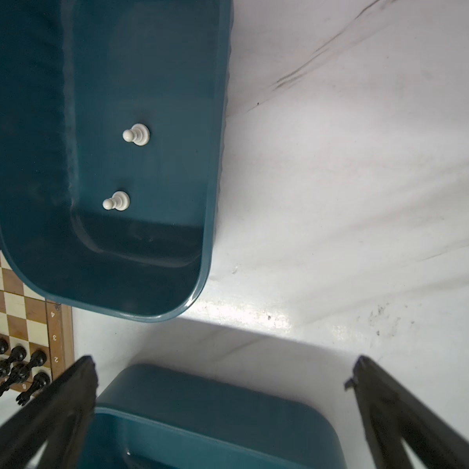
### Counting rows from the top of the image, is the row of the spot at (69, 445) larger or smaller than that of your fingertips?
Larger

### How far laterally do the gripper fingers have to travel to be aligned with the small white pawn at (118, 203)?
8.8 centimetres left

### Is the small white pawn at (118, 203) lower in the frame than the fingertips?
No

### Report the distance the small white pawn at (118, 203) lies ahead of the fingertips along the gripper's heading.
About 15.1 centimetres

